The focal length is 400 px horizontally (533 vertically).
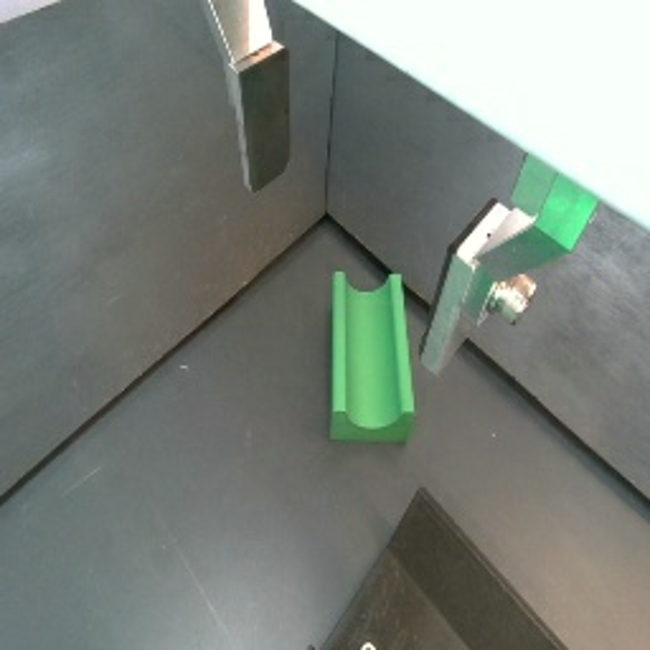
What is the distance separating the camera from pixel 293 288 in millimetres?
377

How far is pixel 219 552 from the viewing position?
27.0 cm

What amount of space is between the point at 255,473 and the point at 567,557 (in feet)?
0.725

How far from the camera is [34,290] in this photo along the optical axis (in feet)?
0.933

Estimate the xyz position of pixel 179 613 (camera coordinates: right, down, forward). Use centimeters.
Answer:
(-8.9, 13.7, 25.3)

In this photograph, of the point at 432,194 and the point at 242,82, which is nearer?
the point at 242,82

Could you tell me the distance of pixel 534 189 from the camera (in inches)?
3.71

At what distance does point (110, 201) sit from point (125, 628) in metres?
0.228

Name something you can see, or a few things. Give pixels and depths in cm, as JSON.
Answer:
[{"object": "arch", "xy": [369, 361], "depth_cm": 31.9}]

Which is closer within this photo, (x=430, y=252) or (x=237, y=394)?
(x=237, y=394)

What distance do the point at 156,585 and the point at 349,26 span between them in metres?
0.273

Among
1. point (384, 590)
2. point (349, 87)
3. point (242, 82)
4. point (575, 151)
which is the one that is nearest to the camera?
point (575, 151)

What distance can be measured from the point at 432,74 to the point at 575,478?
30.0 cm

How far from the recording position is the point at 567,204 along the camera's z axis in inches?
3.43

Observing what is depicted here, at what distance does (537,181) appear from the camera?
0.306 ft

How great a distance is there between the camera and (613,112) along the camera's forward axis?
0.191 ft

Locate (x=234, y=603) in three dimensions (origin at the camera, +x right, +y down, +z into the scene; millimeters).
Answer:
(-53, 134, 255)

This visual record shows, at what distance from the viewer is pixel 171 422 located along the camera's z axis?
31.4cm
